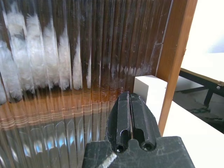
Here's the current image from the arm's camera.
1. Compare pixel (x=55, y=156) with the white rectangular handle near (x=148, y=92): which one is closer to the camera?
That would be the white rectangular handle near (x=148, y=92).
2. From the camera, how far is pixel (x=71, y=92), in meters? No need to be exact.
Pixel (x=71, y=92) sits about 0.12 metres away.
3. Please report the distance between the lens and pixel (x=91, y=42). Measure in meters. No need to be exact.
Depth: 0.11 metres.
